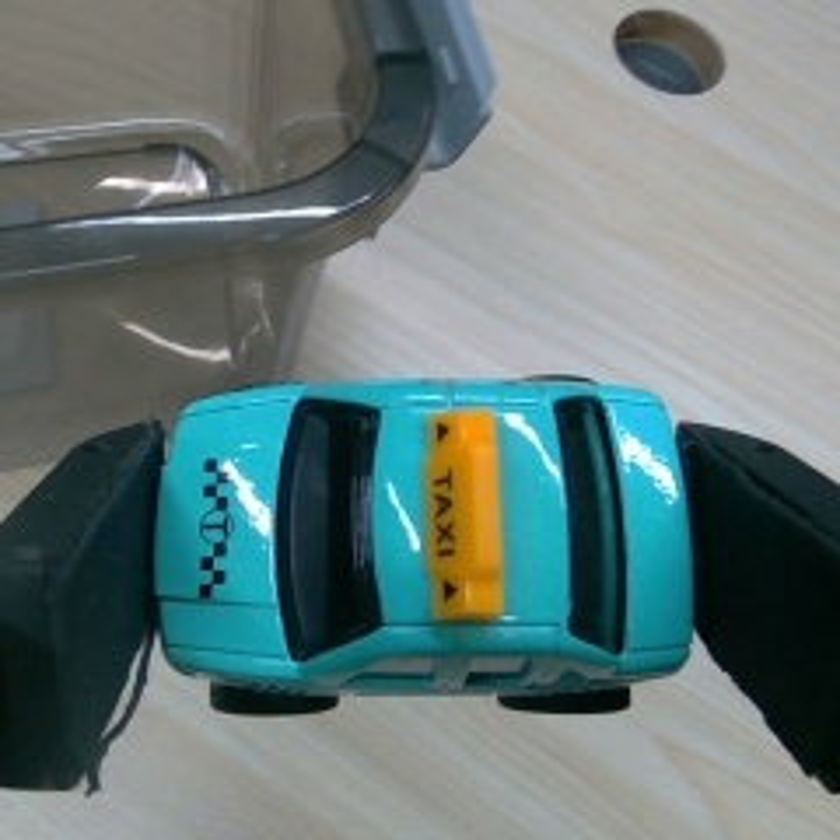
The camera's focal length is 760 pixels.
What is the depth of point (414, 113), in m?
0.13
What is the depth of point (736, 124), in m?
0.32
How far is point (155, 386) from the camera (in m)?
0.20
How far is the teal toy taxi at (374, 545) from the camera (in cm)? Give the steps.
True size ~ 5.6 cm
Edges: (155, 548), (687, 543)
Size in the image = sqrt((687 - 155)**2 + (548 - 543)**2) = 532 px
Distance = focal length * true size / size in the image = 760 * 5.6 / 532 = 8.0 cm
